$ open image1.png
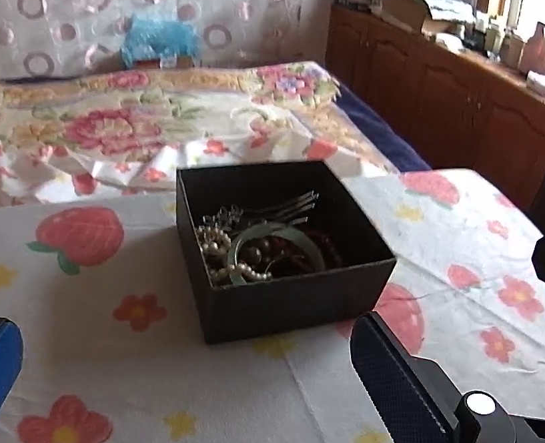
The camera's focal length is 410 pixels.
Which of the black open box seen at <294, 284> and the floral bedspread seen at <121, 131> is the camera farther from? floral bedspread
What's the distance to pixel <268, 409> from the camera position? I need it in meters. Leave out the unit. 0.23
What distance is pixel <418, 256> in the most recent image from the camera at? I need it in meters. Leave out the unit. 0.36
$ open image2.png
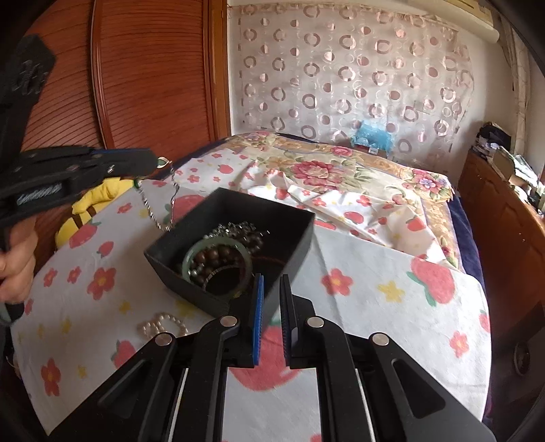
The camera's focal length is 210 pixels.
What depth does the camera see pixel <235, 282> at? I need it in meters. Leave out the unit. 0.21
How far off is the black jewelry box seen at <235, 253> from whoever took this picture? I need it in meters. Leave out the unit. 0.21
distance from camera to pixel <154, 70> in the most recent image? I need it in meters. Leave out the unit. 0.66
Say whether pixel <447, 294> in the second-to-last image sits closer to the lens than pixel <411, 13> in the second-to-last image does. yep
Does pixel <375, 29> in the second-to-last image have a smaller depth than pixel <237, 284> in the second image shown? nope
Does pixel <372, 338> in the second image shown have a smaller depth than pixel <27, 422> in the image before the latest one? yep
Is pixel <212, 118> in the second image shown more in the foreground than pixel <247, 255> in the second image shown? nope
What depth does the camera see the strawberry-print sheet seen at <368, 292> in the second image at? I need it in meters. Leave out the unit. 0.20
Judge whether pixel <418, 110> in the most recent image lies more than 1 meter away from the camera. yep
